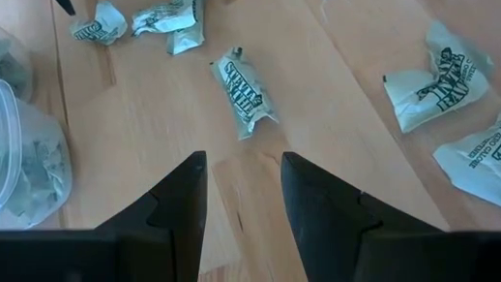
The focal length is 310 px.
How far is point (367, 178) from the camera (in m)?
0.140
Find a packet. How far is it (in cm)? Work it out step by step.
Location: (425, 96)
Opposite edges: (398, 122), (471, 45)
Apparent size = sqrt((471 - 398)^2 + (122 - 45)^2) = 106 px
Real size ≈ 4.7 cm
Distance from the camera = focal length * real size / apparent size = 310 * 4.7 / 106 = 13.7 cm
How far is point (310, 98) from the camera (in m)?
0.161
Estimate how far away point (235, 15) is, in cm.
19.5
